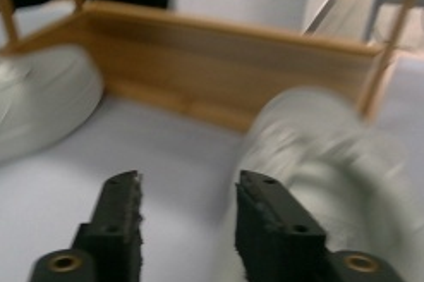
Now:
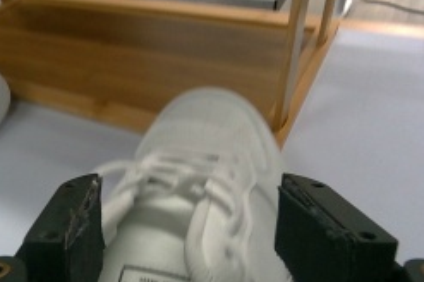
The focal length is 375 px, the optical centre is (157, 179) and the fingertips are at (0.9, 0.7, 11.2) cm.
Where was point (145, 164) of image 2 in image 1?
[280, 137]
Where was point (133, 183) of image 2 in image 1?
[287, 145]
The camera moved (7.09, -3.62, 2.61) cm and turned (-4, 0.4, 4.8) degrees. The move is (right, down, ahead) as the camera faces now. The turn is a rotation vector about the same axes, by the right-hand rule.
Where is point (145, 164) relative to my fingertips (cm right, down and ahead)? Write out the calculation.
Match in image 1: (280, 137)
Lens distortion: small
Without the rotation = (280, 137) rotated by (4, -0.4, -4.8) degrees = (273, 100)
Disparity in x = 273 - 145 = 128 px
Pixels from centre = 273 - 157 = 116 px
Depth = (focal length * move right - pixels from centre * move ahead) / disparity = (375 * 7.09 - 116 * 2.61) / 128 = (2658.75 - 302.76) / 128 = 2355.99 / 128 = 18.4 cm
Right of the camera = (x - centre x) * depth / focal length = (145 - 157) * 18.4 / 375 = -0.6 cm
Down from the camera = (y - centre y) * depth / focal length = (164 - 179) * 18.4 / 375 = -0.7 cm
From the fingertips = (right, down, depth) - fingertips = (-0.6, -0.7, 18.4) - (0.9, 0.7, 11.2) = (-1.5, -1.4, 7.2) cm
Between the fingers? no
